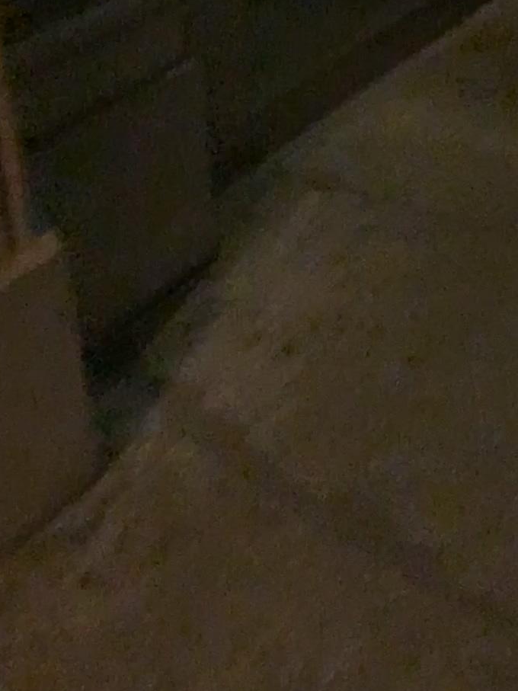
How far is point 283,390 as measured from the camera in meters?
2.37

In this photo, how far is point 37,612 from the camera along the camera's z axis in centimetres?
191

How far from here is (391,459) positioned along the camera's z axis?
86.2 inches

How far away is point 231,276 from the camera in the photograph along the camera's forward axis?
270cm

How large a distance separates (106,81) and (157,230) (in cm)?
36

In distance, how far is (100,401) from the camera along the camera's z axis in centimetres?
235

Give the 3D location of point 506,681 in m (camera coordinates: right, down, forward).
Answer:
(0.36, 0.49, 1.76)

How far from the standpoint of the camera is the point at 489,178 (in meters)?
3.03

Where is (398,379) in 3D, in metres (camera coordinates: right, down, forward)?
(0.27, 0.07, 2.38)

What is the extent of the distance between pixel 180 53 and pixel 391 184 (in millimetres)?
703

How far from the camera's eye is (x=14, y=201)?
184 centimetres

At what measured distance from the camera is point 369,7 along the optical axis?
373 centimetres

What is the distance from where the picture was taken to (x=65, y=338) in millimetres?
1997

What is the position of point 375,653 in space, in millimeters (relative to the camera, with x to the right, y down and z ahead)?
(172, 457, 1815)
